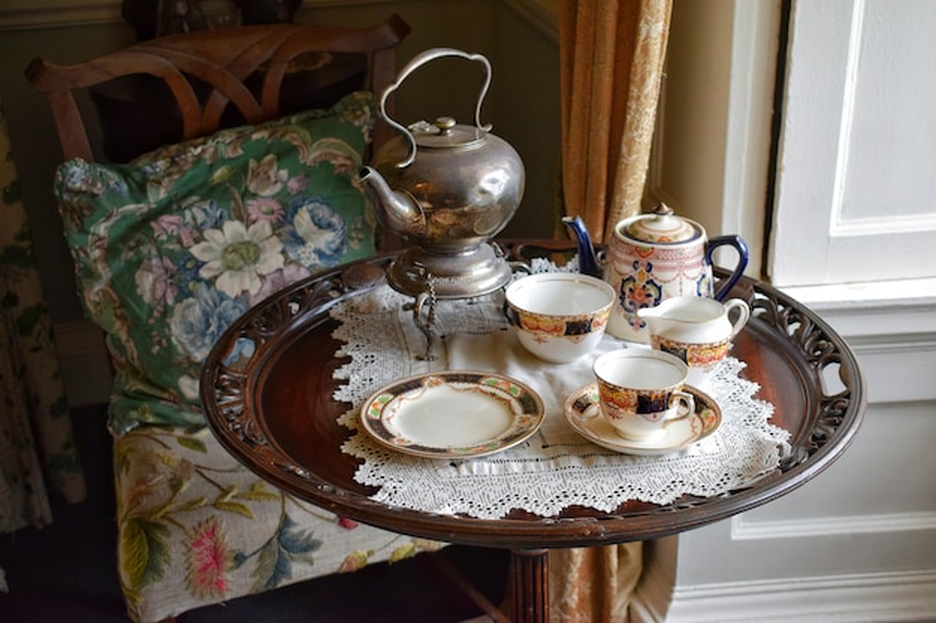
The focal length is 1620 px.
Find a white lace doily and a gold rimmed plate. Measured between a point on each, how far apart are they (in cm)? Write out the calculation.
White lace doily: pixel (552, 447), depth: about 144.2 cm
Gold rimmed plate: pixel (452, 414), depth: about 149.7 cm
Gap across the image: about 9.3 cm
Depth gap = 149.7 - 144.2 = 5.5 cm
Distance = sqrt(gap across the image^2 + depth gap^2) = sqrt(9.3^2 + 5.5^2) = 10.8 cm
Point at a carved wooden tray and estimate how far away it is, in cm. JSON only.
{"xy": [317, 471], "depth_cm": 142.9}
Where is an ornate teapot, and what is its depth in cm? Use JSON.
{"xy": [444, 197], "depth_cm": 157.7}
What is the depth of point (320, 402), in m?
1.54
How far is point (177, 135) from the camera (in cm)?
213.3
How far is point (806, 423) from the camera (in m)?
1.48
